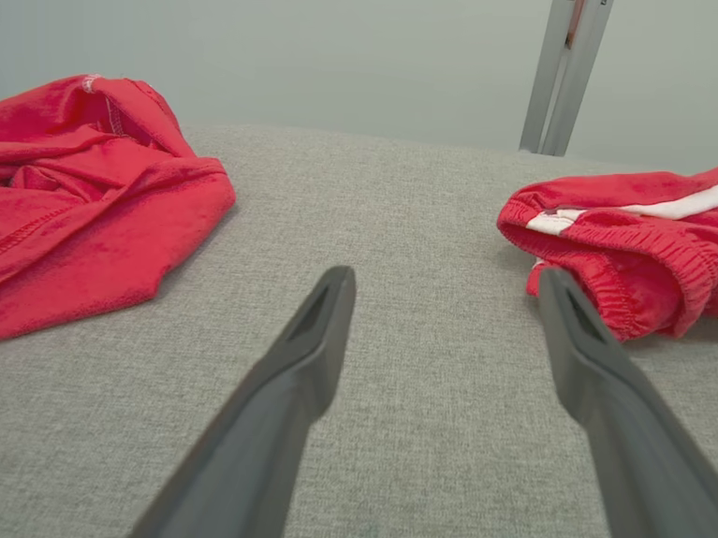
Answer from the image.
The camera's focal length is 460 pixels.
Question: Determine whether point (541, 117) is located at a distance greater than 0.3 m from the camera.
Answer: yes

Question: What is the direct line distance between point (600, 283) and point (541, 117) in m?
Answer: 0.560 m

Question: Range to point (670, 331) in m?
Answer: 0.212 m

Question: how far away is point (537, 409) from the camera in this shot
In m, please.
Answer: 0.194 m

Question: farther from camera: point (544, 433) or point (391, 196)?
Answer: point (391, 196)

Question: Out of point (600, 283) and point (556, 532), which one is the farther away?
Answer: point (600, 283)

